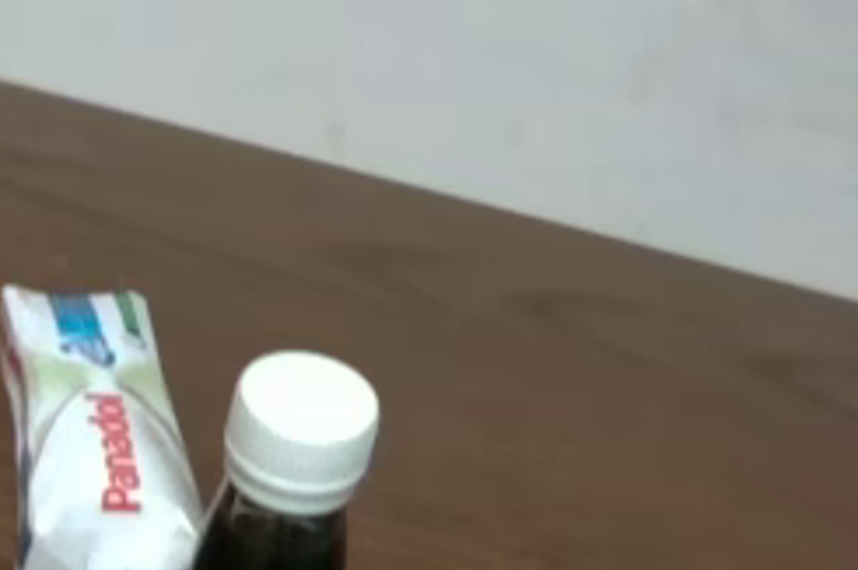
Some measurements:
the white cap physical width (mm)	28
